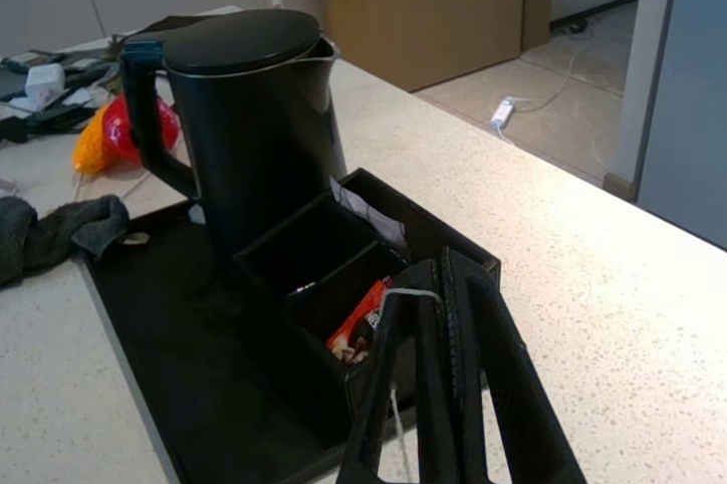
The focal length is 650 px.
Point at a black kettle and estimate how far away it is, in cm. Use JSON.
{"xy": [245, 61], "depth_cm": 44.0}
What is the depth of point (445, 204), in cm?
61.8
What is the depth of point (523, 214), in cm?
59.0
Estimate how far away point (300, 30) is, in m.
0.470
